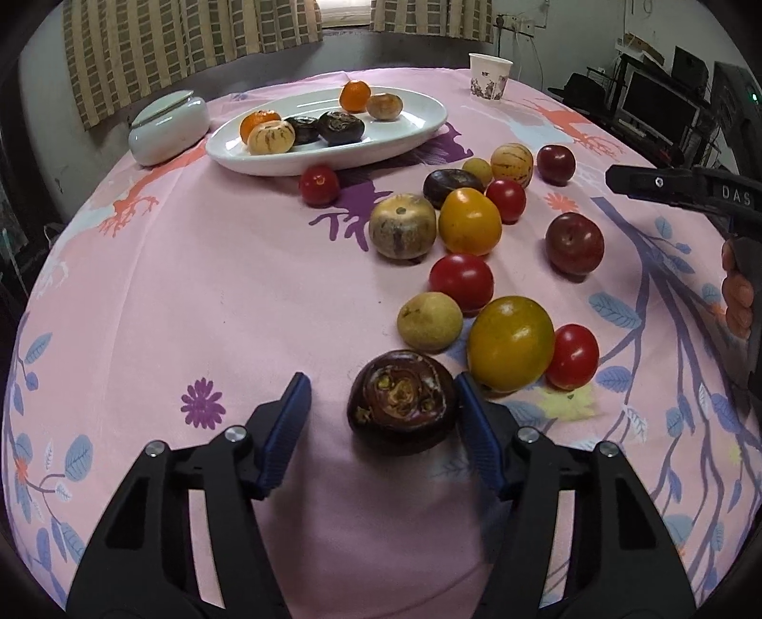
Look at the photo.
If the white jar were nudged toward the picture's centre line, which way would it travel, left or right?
right
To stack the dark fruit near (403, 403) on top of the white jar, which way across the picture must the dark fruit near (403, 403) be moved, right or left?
left
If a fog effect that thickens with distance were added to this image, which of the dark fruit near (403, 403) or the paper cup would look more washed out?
the paper cup
